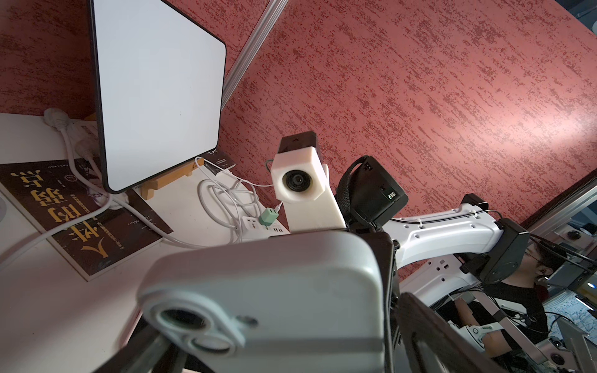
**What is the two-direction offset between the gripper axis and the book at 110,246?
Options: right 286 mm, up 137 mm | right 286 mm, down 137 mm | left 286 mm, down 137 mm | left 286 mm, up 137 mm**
left 286 mm, down 137 mm

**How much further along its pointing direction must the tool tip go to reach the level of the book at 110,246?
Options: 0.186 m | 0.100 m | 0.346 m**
0.186 m

